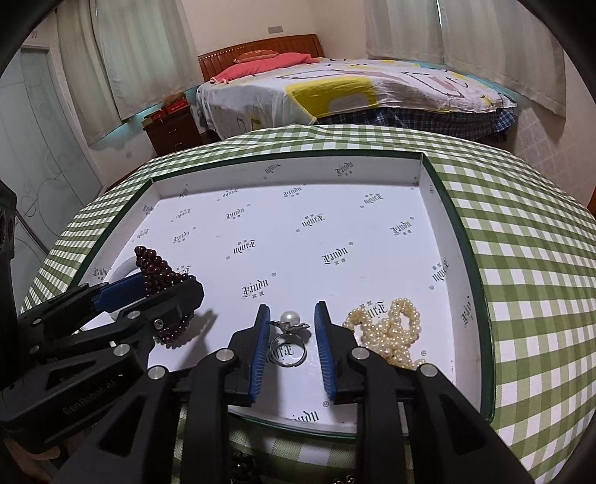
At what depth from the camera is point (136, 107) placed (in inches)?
57.92

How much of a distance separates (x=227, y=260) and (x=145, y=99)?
2.42 metres

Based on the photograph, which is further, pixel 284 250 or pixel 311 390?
pixel 284 250

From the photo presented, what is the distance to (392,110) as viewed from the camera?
0.45 metres

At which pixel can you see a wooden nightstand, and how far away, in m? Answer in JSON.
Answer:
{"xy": [171, 130], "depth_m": 1.632}

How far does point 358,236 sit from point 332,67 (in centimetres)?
91.8

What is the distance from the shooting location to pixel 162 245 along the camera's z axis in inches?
8.20

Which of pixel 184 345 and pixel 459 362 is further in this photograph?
pixel 184 345

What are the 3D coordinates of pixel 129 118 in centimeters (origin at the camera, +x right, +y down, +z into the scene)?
(-159.2, -135.5, 152.7)

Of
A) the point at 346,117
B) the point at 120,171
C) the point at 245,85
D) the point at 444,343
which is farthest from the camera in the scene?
the point at 120,171

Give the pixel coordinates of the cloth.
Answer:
[522,260]

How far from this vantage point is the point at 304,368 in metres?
0.11

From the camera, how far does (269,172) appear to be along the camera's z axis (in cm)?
22.6

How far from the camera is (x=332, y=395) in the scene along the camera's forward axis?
6.5 cm

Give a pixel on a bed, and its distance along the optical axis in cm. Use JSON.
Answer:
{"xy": [354, 89], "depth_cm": 39.7}

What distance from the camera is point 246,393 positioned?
0.06m

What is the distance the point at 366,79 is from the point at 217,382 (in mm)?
598

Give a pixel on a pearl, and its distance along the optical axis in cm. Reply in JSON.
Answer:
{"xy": [289, 344], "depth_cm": 12.3}

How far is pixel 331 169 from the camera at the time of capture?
0.683 ft

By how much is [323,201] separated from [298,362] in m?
0.14

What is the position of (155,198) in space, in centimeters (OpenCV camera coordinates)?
(-18.9, -7.9, 27.2)
